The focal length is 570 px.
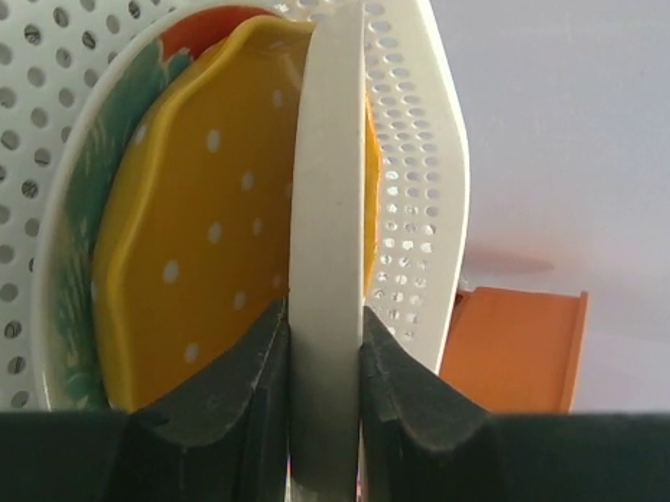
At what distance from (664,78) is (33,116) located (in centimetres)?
33.0

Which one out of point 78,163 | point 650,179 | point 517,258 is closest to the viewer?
point 78,163

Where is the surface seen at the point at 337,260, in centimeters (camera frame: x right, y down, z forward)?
(0.0, 0.2, 11.9)

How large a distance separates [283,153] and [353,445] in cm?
15.2

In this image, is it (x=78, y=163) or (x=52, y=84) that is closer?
(x=78, y=163)

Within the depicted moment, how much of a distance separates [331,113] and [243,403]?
6.9 centimetres

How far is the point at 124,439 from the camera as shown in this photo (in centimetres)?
3.3

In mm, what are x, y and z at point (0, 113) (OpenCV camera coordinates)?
(-98, -40, 162)

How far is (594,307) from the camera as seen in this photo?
0.860 metres

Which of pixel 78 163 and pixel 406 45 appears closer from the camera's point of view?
pixel 78 163

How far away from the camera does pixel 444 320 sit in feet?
1.173

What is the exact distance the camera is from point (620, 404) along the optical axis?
952 millimetres

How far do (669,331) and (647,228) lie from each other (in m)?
0.434

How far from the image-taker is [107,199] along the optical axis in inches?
6.70

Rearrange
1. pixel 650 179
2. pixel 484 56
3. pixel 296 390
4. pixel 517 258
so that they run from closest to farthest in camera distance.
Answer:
pixel 296 390 → pixel 484 56 → pixel 650 179 → pixel 517 258

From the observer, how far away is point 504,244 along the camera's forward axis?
0.681 metres

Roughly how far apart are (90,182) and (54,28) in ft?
0.179

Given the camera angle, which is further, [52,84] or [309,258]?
[52,84]

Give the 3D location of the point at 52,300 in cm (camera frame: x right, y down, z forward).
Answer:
(-7.6, 1.3, 15.1)

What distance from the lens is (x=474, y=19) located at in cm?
31.7

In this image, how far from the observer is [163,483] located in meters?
0.039

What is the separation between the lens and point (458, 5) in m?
0.309

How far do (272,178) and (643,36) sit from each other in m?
0.219
